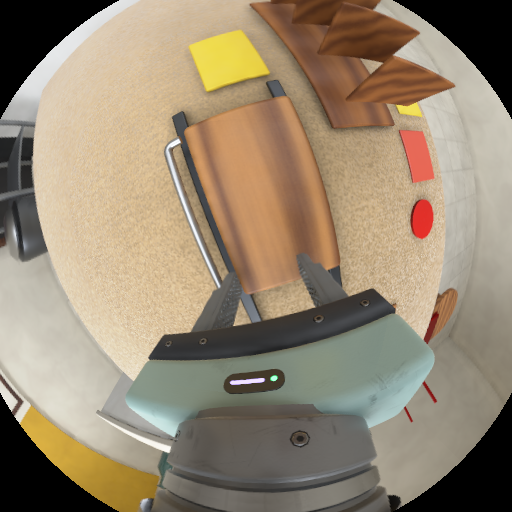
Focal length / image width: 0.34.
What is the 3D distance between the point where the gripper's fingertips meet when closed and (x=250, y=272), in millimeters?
28

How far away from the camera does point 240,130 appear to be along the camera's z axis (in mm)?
152

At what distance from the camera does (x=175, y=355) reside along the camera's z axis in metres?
0.06

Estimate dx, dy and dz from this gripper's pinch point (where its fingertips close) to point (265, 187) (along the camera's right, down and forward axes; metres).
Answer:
(-0.003, -0.090, -0.011)

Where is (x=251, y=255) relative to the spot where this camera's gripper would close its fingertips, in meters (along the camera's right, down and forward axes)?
(-0.018, -0.019, 0.013)

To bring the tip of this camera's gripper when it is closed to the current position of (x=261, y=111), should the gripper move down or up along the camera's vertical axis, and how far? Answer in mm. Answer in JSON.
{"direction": "up", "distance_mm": 175}

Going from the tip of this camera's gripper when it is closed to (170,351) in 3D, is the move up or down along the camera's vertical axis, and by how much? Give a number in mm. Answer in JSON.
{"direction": "down", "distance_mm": 26}

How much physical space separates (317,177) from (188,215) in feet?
0.47

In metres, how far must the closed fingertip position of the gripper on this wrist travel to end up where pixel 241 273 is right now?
0.04

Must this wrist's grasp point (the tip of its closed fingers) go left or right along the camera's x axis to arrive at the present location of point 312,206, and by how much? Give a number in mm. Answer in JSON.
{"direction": "right", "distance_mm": 49}

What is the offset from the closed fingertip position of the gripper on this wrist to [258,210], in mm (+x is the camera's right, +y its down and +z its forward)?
(-10, -67, -3)

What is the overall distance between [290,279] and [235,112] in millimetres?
205

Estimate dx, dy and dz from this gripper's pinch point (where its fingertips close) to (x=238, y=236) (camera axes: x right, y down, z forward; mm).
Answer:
(-32, -40, 6)

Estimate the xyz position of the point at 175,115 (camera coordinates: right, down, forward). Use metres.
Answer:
(-0.104, -0.181, 0.157)

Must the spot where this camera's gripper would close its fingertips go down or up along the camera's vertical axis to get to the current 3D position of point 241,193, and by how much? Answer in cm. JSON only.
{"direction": "up", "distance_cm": 8.4}

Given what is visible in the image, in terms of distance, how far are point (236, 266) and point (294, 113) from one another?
0.19m

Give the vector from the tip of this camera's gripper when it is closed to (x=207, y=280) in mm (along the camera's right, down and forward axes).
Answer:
(-82, 16, 58)

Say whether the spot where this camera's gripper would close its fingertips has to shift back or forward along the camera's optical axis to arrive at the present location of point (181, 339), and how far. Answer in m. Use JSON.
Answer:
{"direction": "back", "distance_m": 0.111}

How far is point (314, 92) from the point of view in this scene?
0.15 meters

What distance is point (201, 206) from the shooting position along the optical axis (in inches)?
8.20
